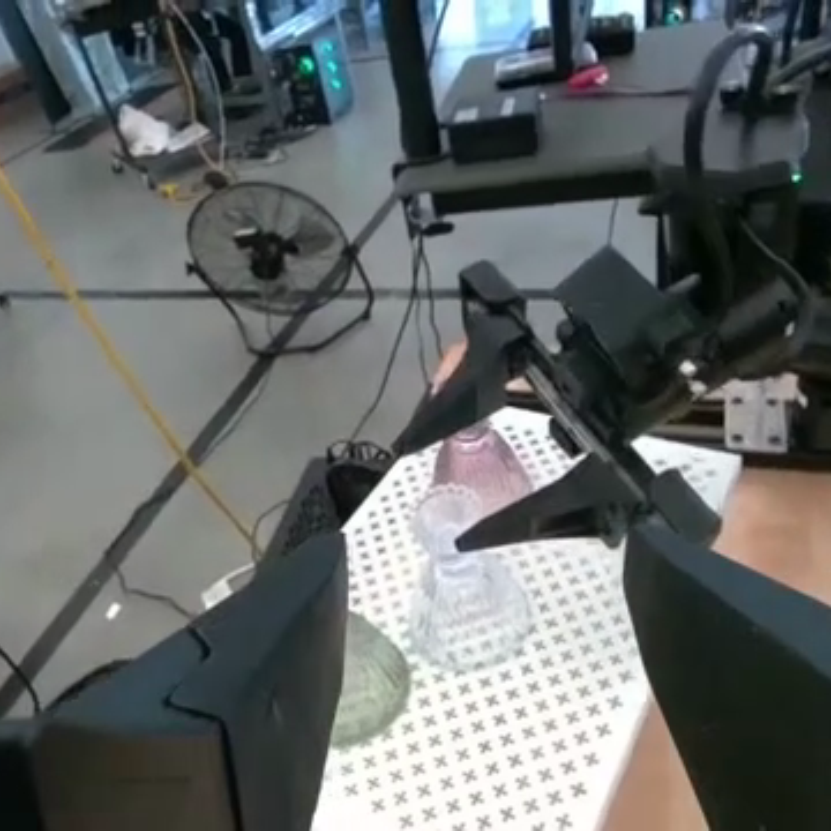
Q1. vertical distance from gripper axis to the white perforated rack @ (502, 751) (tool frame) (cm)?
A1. Down by 21.6 centimetres.

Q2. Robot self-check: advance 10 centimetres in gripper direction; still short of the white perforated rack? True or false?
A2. True.

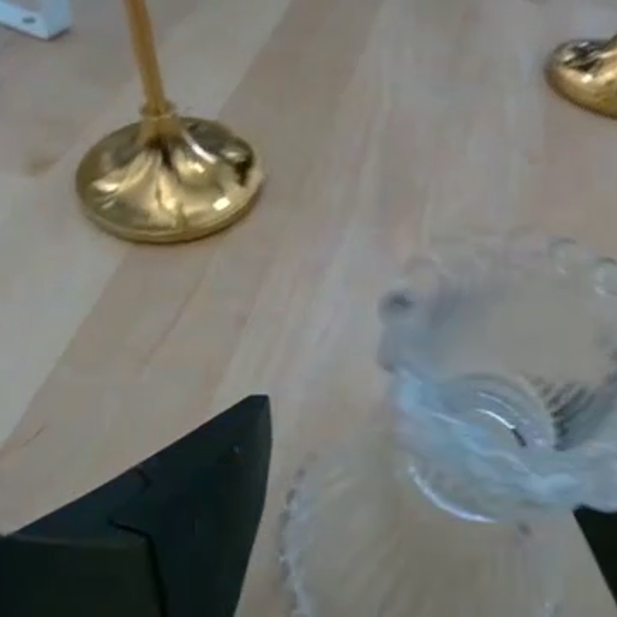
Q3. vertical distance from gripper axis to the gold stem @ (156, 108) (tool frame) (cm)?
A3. Up by 5.7 centimetres.

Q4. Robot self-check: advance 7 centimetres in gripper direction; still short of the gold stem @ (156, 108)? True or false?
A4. True.

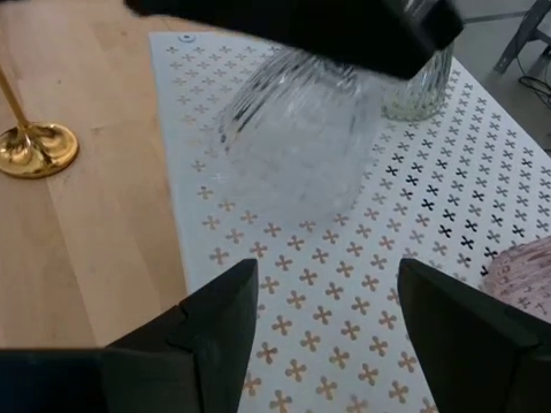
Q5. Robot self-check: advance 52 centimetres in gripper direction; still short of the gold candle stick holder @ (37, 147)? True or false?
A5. False.

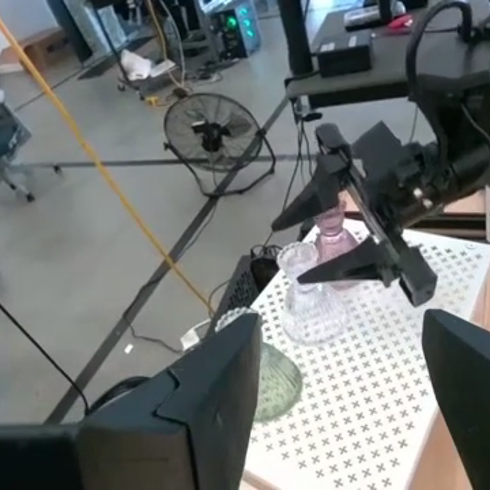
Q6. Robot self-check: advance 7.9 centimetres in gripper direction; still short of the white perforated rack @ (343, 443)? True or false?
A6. True.

